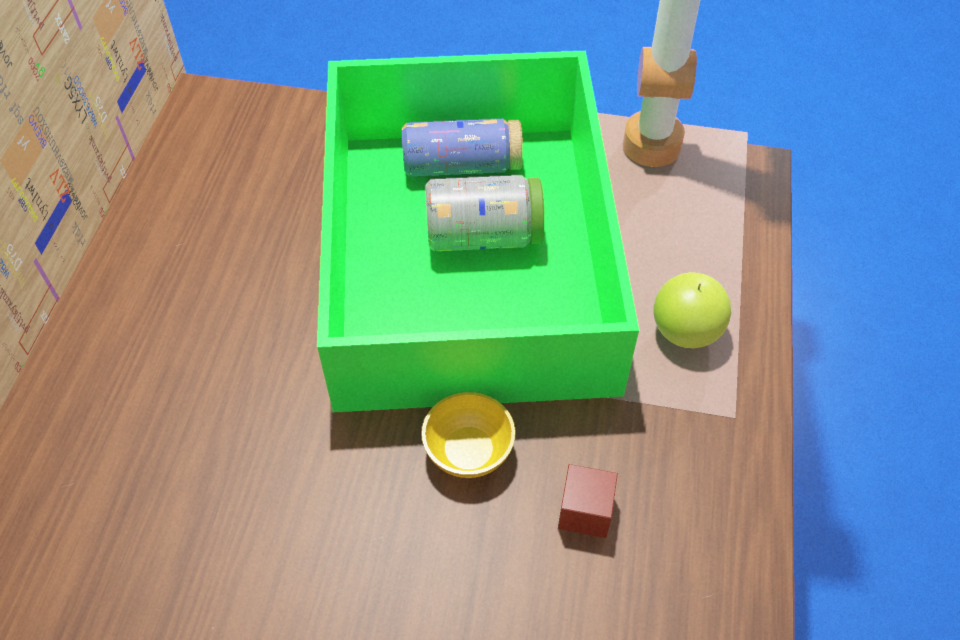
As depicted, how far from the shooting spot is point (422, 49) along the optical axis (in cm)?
245.7

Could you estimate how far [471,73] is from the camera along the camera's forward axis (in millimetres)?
1145

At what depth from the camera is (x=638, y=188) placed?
1177 millimetres

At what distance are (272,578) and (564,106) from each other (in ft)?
2.147

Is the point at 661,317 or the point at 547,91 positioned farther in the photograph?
the point at 547,91

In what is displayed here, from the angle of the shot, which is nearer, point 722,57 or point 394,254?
point 394,254

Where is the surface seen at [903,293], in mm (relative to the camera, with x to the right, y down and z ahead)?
(875, -55, 2011)

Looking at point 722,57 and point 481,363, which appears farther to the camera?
point 722,57

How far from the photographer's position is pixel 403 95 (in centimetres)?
116.6

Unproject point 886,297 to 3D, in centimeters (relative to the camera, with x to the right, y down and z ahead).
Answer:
(83.8, -4.6, 200.5)

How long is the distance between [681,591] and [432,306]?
397 mm

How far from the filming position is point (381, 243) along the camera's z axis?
1123 millimetres

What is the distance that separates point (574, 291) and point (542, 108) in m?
0.257

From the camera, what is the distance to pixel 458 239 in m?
1.068

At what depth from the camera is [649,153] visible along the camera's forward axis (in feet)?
3.857

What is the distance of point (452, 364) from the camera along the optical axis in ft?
3.076

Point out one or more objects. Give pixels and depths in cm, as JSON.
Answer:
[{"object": "bowl", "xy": [468, 434], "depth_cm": 97.8}, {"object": "jar", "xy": [462, 147], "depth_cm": 113.7}]

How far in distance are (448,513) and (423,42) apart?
70.19 inches
